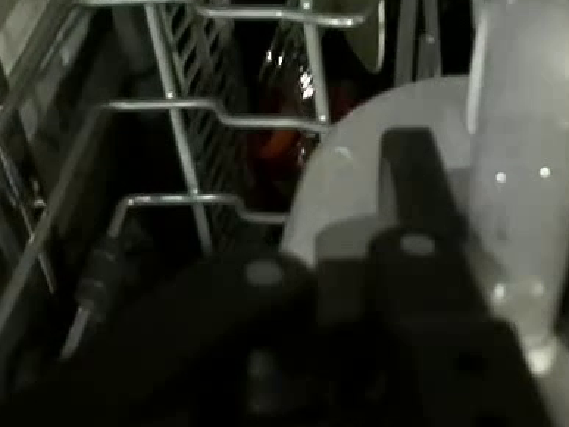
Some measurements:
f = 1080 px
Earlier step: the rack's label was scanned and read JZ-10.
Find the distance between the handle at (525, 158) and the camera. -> 14 cm
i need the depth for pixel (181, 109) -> 36 cm
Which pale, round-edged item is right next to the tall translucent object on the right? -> A white plate
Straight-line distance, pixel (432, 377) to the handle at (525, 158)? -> 5 cm
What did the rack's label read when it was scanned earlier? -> JZ-10
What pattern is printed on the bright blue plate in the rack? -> The plate is white or pale grey, not bright blue, and no printed pattern is visible on it.
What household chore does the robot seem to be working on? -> Loading or unloading a dishwasher
